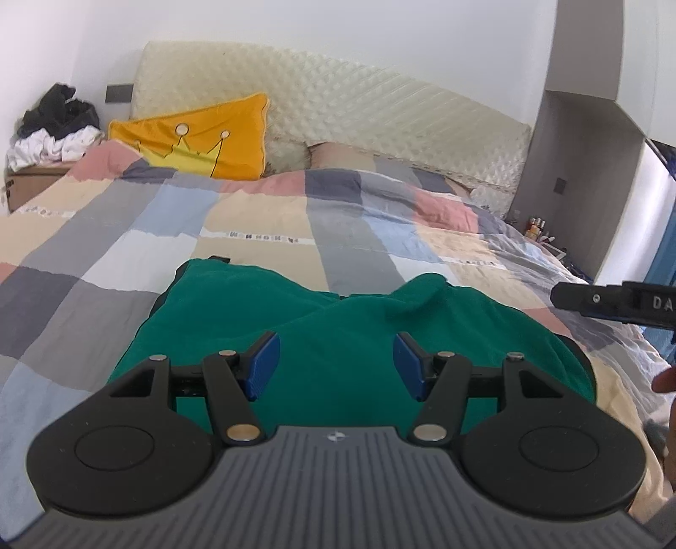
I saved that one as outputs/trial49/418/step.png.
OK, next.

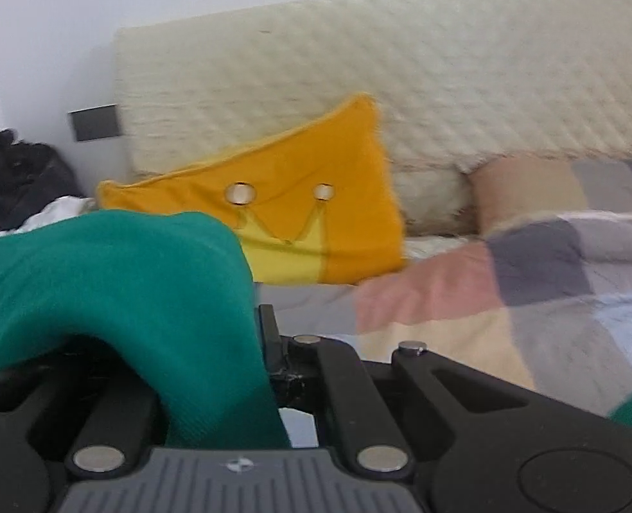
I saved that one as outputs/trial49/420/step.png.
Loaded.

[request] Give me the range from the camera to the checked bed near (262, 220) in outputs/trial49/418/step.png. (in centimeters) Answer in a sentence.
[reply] It's 72.3 centimeters away.
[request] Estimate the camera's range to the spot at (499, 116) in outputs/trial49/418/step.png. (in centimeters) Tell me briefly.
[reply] Approximately 121.2 centimeters.
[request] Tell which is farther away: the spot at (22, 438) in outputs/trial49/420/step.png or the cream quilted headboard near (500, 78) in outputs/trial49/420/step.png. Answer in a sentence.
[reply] The cream quilted headboard near (500, 78) in outputs/trial49/420/step.png sits farther back.
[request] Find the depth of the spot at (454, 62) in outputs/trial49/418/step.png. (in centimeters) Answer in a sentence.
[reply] I'd say 113.5 centimeters.
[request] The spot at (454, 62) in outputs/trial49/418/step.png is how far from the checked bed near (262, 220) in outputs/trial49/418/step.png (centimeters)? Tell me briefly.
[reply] approx 113.4 centimeters
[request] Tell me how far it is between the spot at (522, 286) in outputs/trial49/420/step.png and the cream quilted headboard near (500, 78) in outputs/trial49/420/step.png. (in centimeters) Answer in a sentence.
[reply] It's about 47.5 centimeters.
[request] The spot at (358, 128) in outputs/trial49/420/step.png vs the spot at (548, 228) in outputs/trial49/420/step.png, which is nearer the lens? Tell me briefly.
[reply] The spot at (548, 228) in outputs/trial49/420/step.png.
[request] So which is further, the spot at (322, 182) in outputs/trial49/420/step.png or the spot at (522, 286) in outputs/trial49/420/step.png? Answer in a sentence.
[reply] I think the spot at (322, 182) in outputs/trial49/420/step.png.
